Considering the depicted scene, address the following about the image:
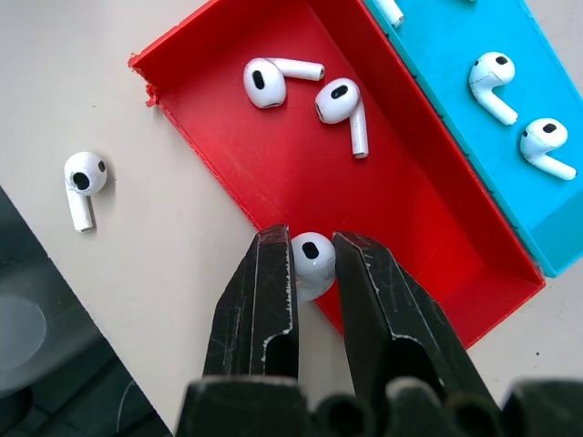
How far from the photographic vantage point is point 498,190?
0.130m

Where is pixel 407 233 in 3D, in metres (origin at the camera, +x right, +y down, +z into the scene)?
(0.051, 0.006, 0.150)

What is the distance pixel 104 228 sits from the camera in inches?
5.52

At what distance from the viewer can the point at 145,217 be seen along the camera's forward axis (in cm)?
14.1

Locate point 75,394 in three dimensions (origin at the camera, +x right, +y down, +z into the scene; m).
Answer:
(-0.476, 0.399, 0.802)

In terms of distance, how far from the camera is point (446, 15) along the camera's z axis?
0.142 metres

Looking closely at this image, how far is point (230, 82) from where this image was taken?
13.6cm

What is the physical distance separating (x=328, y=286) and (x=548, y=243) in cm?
10.1

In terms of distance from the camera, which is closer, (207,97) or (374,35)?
(374,35)

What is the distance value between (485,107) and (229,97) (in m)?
0.104

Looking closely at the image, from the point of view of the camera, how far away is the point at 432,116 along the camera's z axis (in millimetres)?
117

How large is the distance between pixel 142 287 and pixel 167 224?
2.7 cm

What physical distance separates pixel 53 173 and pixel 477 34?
0.579ft

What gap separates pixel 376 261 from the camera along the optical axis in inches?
3.09

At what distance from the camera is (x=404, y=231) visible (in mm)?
150

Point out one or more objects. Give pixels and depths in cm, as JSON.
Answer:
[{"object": "tiny white earbud", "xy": [310, 261], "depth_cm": 9.5}, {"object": "shallow red tray", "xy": [402, 201], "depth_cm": 14.8}]
